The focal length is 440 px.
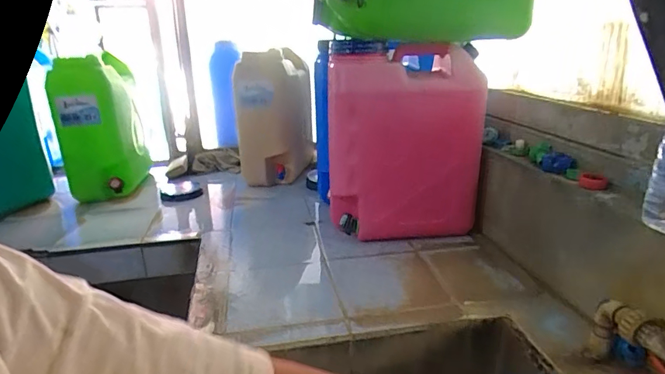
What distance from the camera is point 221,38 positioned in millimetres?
1502

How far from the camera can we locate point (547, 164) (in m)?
0.822

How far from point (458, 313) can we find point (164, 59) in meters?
1.201

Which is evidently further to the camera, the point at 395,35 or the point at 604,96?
the point at 395,35

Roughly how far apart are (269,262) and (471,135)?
0.497 metres

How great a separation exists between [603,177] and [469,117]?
0.275 m

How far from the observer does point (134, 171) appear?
4.312ft

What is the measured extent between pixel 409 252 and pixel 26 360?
2.656 ft

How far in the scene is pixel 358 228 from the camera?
988mm

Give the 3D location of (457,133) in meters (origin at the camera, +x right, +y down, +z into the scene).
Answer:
(0.256, -0.110, 0.905)

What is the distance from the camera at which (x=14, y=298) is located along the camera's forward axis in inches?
8.29

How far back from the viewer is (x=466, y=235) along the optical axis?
100.9 centimetres

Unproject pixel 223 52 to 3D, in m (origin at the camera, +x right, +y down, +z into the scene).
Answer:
(-0.372, -0.458, 1.508)

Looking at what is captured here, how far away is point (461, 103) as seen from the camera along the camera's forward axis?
885mm

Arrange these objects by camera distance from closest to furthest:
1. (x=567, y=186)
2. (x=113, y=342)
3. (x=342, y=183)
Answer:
(x=113, y=342), (x=567, y=186), (x=342, y=183)

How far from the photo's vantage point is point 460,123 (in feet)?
2.953

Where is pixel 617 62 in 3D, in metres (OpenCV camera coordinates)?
(0.443, -0.193, 0.687)

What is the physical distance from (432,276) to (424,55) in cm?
46.0

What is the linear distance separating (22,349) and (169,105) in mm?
1386

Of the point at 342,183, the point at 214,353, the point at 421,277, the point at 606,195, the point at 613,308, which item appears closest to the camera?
the point at 214,353

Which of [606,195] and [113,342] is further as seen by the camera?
[606,195]

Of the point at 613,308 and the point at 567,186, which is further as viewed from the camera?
the point at 567,186

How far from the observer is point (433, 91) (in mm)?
878
